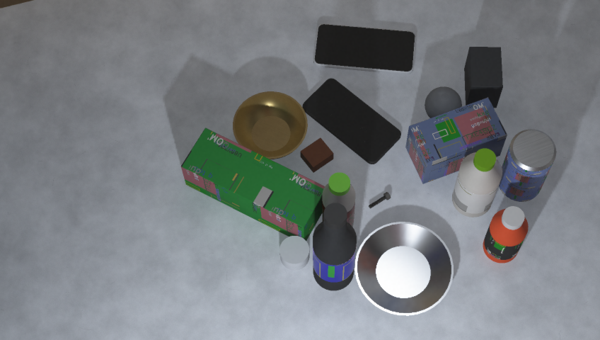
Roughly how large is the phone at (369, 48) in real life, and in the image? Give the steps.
Actual size: about 15.8 cm
Edges: (315, 44), (414, 53)
Apparent size = sqrt((414 - 315)^2 + (53 - 44)^2) = 99 px
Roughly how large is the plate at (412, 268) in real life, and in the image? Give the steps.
Actual size: about 14.1 cm
Edges: (355, 268), (453, 268)
Apparent size = 453 - 355 = 98 px
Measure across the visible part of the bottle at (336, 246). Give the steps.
Actual size: about 5.7 cm
Edges: (313, 246), (355, 246)
Apparent size = 355 - 313 = 42 px
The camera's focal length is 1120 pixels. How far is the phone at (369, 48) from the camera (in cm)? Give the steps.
Distance from the camera = focal length * actual size / apparent size = 1120 * 15.8 / 99 = 178.7 cm
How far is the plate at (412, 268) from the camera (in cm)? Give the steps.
Distance from the camera = focal length * actual size / apparent size = 1120 * 14.1 / 98 = 161.1 cm
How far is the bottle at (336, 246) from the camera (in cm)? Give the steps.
Distance from the camera = focal length * actual size / apparent size = 1120 * 5.7 / 42 = 152.0 cm
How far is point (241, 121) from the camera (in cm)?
172.7
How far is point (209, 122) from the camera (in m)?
1.748
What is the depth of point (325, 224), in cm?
145.5
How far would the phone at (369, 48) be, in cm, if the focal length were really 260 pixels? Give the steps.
Distance from the camera = focal length * actual size / apparent size = 260 * 15.8 / 99 = 41.5 cm
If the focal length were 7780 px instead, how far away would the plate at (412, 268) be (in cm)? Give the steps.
Distance from the camera = focal length * actual size / apparent size = 7780 * 14.1 / 98 = 1119.4 cm
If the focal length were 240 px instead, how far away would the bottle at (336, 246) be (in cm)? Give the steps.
Distance from the camera = focal length * actual size / apparent size = 240 * 5.7 / 42 = 32.6 cm
